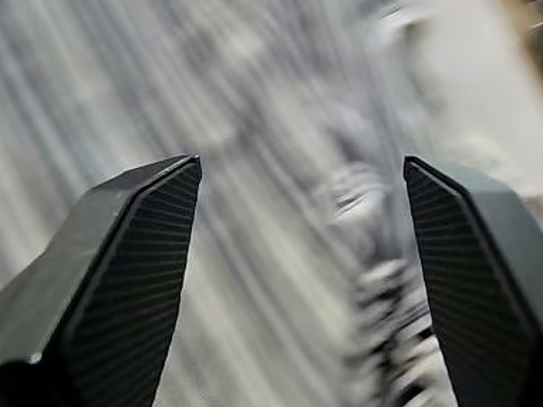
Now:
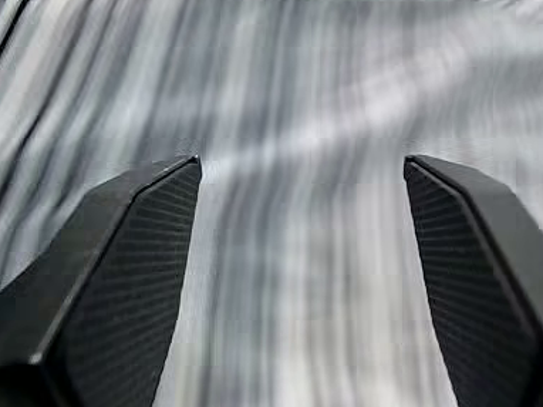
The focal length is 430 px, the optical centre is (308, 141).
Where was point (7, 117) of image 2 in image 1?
out of view
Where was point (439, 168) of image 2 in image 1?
on the gripper
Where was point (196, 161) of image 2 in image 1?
on the gripper
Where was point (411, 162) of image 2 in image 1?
on the gripper
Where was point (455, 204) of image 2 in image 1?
on the gripper
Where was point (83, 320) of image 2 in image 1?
on the gripper
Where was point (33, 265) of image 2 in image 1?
on the gripper
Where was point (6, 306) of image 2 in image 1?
on the gripper
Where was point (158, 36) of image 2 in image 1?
out of view
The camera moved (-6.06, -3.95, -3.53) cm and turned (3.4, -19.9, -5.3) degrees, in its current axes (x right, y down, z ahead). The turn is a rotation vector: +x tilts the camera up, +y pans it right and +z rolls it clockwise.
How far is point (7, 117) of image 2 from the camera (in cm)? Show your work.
Same point in image 1: out of view, so can't triangulate
Depth by eye ≈ 14.9 cm
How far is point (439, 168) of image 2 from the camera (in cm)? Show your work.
Same point in image 1: it moves with the camera, so can't triangulate
Depth by eye ≈ 8.5 cm
